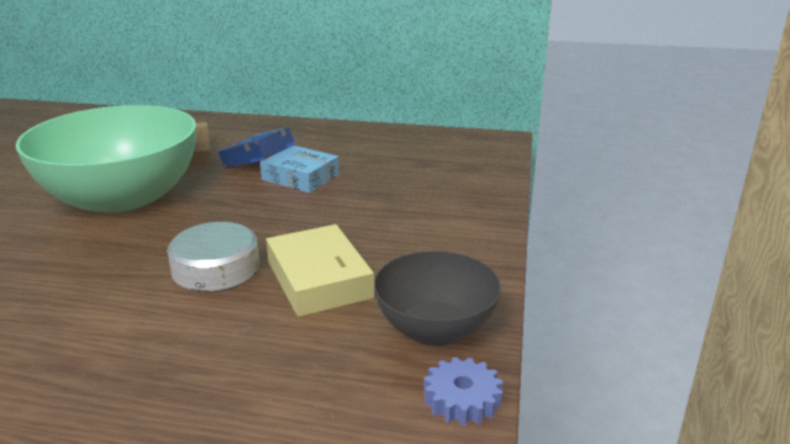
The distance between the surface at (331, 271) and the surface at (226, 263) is 9.8 centimetres.
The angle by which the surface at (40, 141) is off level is 78 deg.
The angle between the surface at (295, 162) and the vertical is 90 deg.
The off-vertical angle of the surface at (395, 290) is 32 deg.
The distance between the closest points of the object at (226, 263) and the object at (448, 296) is 13.6 centimetres.
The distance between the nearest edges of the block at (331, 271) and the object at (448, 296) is 1.9 centimetres.
